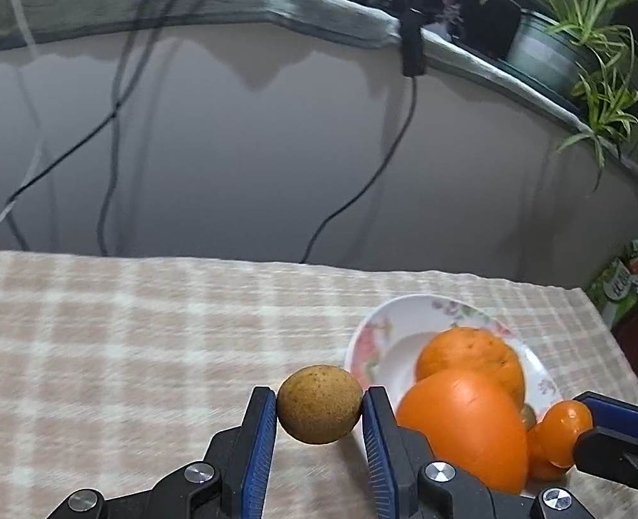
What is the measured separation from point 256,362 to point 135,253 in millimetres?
294

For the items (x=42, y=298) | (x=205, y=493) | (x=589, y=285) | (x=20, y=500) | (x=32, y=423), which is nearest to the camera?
(x=205, y=493)

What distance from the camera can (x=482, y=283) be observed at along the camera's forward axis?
382 mm

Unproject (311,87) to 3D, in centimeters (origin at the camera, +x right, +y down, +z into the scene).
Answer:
(-0.7, -17.1, 36.1)

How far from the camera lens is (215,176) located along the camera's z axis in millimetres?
406

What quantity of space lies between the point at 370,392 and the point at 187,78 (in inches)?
12.96

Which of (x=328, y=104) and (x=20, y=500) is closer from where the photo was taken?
(x=20, y=500)

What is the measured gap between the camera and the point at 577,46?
0.41m

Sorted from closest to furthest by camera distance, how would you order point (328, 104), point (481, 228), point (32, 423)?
point (32, 423) → point (328, 104) → point (481, 228)

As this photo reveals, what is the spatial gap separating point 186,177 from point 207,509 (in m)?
0.38

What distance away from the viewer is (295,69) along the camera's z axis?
34.5 cm

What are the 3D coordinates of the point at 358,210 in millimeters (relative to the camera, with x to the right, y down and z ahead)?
(48, -62, 485)

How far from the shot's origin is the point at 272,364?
0.23 m

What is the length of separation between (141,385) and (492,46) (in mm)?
629

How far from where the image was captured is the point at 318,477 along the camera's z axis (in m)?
0.18

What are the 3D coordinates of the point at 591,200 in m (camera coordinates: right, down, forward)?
(0.485, -0.119, 0.571)

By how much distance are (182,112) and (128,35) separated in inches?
3.85

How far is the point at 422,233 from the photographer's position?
21.19 inches

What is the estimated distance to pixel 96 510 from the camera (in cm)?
5.8

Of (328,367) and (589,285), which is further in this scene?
(589,285)

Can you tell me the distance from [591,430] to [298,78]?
361mm

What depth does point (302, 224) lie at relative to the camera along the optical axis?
0.48 metres

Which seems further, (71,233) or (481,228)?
(481,228)
